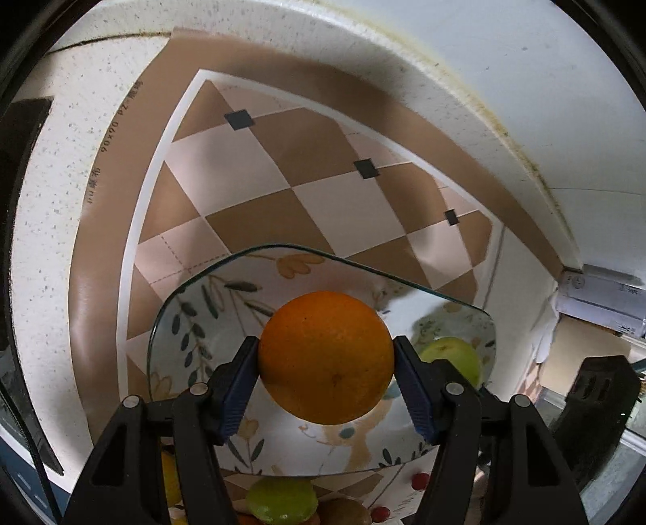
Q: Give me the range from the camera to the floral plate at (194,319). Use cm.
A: About 11cm
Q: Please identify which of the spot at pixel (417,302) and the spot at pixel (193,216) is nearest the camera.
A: The spot at pixel (193,216)
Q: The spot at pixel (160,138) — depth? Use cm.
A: About 10cm
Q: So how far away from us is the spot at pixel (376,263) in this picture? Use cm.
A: About 16cm
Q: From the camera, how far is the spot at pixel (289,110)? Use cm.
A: About 12cm
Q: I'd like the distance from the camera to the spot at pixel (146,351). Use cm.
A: About 12cm
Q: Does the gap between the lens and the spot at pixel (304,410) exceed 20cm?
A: No
